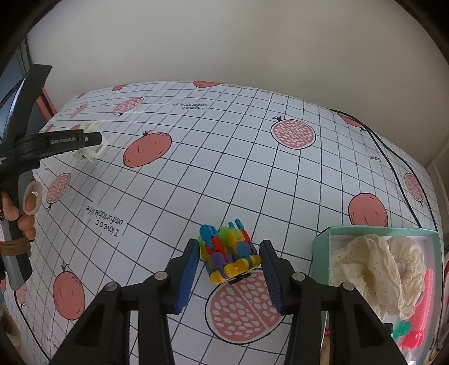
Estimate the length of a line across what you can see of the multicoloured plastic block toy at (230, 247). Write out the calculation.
Physical size ≈ 3.5 cm
Edges: (203, 259), (250, 240)
Apparent size = √((250 − 203)² + (259 − 240)²) = 51 px
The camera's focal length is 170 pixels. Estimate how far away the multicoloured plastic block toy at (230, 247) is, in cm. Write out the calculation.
Distance from the camera = focal length × physical size ÷ apparent size = 170 × 3.5 ÷ 51 = 11.7 cm
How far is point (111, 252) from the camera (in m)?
0.138
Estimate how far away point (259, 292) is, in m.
0.123
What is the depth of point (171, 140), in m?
0.210
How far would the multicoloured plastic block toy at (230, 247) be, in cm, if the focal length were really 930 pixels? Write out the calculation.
Distance from the camera = focal length × physical size ÷ apparent size = 930 × 3.5 ÷ 51 = 63.8 cm
